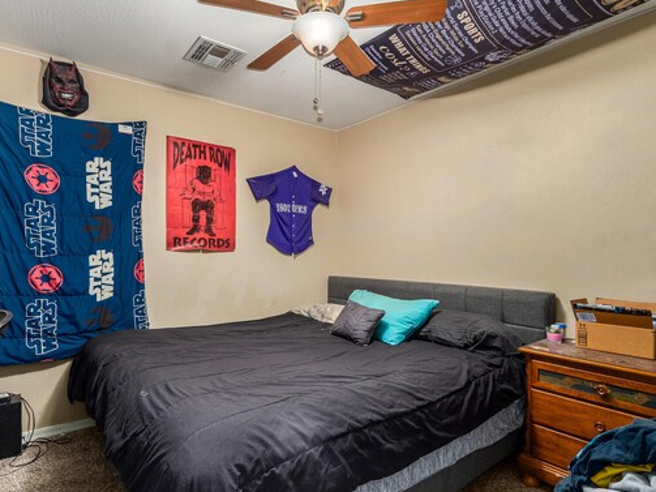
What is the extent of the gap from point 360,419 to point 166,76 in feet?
9.45

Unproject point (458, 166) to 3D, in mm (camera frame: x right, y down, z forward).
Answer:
(1044, -639, 3085)

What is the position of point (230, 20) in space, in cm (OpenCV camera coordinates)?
(-59, -135, 224)

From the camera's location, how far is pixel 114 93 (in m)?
2.87

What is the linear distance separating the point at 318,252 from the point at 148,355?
229 cm

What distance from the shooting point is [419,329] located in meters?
2.68

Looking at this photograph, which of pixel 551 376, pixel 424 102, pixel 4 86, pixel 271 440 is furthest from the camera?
pixel 424 102

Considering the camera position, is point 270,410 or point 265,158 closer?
point 270,410

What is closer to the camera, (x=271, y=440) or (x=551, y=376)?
(x=271, y=440)

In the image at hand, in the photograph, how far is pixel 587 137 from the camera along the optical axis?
2432 mm

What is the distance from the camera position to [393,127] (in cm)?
362

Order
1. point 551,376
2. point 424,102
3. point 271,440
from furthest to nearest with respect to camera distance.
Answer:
point 424,102 > point 551,376 > point 271,440

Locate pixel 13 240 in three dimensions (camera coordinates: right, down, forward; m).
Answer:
(-2.11, -0.03, 2.41)

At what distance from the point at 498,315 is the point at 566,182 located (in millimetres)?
981

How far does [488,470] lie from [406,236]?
6.17 ft

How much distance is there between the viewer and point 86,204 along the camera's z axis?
106 inches

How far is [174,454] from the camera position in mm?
1178

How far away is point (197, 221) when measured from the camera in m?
3.25

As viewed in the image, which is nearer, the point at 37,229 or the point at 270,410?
the point at 270,410

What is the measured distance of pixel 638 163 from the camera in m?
2.24

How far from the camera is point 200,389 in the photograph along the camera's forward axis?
159cm

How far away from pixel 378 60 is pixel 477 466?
2.52 metres

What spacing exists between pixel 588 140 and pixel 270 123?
263 cm
